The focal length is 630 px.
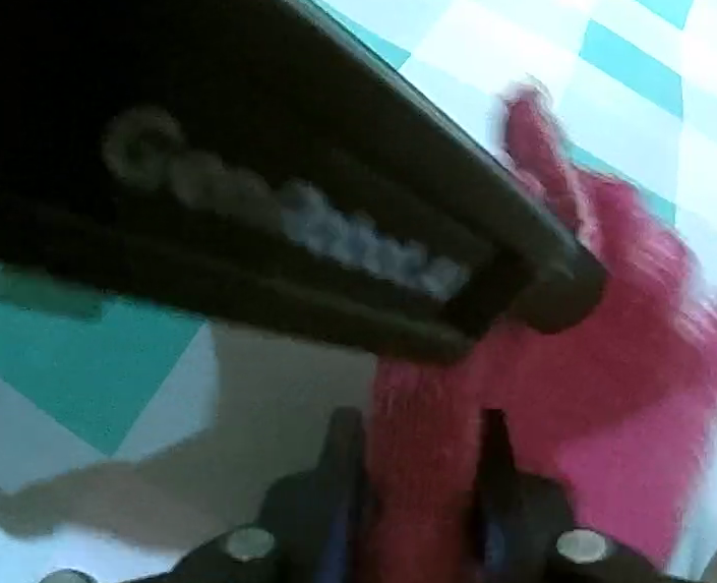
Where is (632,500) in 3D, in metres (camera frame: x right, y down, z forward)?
(0.054, 0.042, 0.111)

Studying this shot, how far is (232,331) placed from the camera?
13.9 cm

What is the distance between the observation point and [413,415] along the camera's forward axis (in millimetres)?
116

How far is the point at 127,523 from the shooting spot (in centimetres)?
11.2

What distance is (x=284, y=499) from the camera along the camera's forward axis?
0.315 ft

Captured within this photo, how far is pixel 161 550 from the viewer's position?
0.363 feet

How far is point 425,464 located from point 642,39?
26.9 cm

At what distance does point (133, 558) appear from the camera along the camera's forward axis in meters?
0.109

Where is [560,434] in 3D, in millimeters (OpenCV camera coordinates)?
(39, 29, 116)

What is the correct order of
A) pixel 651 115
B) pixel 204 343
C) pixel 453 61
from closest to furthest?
pixel 204 343
pixel 453 61
pixel 651 115

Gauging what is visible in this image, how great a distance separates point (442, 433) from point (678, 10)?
0.323 m

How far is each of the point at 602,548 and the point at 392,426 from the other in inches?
1.94

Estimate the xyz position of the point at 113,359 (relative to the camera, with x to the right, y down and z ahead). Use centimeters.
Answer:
(-5.3, 1.5, 12.8)

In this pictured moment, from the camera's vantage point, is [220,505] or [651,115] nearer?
[220,505]

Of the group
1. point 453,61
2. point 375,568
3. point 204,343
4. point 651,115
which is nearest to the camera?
point 375,568

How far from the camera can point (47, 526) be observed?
0.349 ft

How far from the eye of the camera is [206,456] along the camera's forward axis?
12.3 centimetres

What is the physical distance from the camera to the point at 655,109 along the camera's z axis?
24.1 centimetres

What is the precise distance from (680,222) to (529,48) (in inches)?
3.71

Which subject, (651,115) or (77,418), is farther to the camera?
(651,115)

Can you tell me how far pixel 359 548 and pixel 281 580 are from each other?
3.0 centimetres

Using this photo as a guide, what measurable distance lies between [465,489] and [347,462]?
0.073 ft

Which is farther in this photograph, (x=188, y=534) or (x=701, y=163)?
(x=701, y=163)
